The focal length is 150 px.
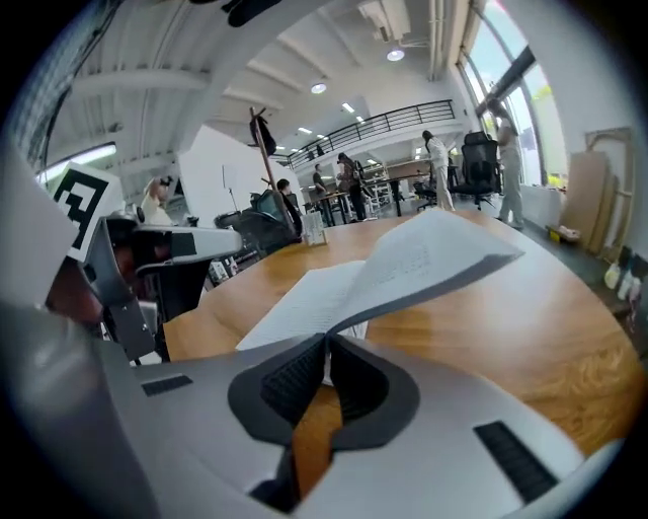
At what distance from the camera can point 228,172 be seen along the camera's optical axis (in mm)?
2187

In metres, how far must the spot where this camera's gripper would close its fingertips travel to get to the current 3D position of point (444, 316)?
0.178

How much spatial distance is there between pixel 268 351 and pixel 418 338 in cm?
17.3

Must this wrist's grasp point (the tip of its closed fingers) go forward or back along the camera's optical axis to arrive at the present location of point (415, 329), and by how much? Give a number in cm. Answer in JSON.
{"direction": "forward", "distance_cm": 6.3}

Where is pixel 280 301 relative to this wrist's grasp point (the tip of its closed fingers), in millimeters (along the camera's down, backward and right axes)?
(38, -210, -93)

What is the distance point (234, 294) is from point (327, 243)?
0.402m

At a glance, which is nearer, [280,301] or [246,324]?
[246,324]

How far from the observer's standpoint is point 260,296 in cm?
36.2

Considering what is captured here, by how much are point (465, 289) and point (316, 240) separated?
555 millimetres

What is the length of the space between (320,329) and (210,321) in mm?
292

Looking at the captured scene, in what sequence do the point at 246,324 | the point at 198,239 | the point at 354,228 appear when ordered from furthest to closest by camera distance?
1. the point at 354,228
2. the point at 246,324
3. the point at 198,239

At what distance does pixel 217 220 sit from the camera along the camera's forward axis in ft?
8.050

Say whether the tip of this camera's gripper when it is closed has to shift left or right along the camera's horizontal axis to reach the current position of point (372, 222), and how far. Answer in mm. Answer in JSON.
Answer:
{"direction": "right", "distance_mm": 253}

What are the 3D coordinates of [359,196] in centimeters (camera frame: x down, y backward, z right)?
(-125.3, -288.7, 64.8)

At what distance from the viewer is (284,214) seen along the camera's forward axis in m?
0.862

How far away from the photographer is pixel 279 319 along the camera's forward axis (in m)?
0.255

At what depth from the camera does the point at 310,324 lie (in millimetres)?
224

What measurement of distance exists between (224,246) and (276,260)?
0.512 meters

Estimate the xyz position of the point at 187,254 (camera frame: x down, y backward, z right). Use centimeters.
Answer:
(-0.4, -10.2, -11.7)

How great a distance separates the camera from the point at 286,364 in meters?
0.061

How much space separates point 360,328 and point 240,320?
0.807 ft

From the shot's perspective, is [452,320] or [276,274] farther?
[276,274]

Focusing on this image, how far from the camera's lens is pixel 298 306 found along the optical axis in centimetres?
28.0

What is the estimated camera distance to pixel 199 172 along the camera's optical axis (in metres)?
2.101

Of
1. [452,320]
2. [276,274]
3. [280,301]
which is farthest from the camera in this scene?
[276,274]

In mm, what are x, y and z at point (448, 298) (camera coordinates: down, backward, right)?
(60, -194, 184)
